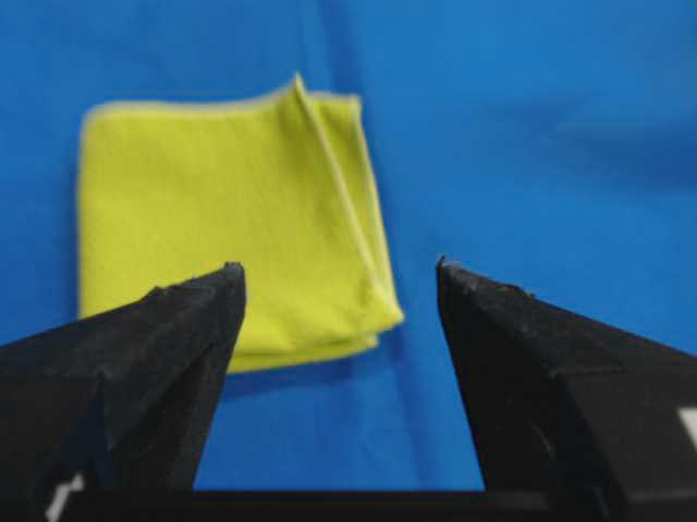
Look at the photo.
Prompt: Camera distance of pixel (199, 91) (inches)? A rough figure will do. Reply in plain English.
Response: The range from the camera to pixel (199, 91) is 17 inches.

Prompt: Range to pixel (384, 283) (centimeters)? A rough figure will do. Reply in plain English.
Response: Pixel (384, 283) appears at a camera distance of 36 centimeters.

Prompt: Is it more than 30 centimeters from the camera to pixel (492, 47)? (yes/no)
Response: yes

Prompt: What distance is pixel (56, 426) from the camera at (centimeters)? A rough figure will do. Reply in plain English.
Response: Relative to the camera, pixel (56, 426) sits at a depth of 9 centimeters.

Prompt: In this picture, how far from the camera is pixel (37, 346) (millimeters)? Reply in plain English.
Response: The distance from the camera to pixel (37, 346) is 102 millimeters.

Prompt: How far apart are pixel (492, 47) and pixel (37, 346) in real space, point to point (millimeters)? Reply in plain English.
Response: As the crow flies, pixel (492, 47) to pixel (37, 346) is 399 millimeters.

